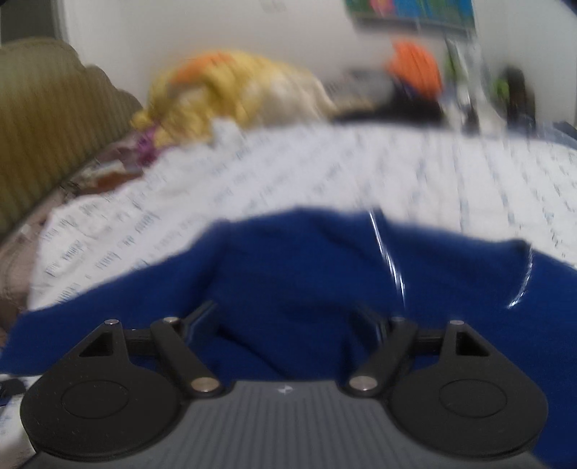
1. How far does the spot at pixel (251, 205) lie from the point of view of this shot? Tell me briefly.
355 millimeters.
2. How far does the spot at pixel (446, 227) lie from the point of view of this shot? Tell me briefly.
253 millimeters.
3. How far does the spot at pixel (362, 200) lie from the point of view of this shot? Tell me briefly.
321 millimeters.
4. How far does the spot at pixel (209, 207) lie from the point of view of this shot? Tell me briefly.
372 millimeters.
5. How far does the spot at pixel (180, 240) lie from the point of view of this shot? Tell me briefly.
321 millimeters.
6. How far does the spot at pixel (445, 366) lie from the point of view of this shot? Tell me briefly.
57 millimeters.
7. How much is the distance from the spot at pixel (446, 227) to the spot at pixel (324, 316)? Tell me briefly.
~170 millimeters
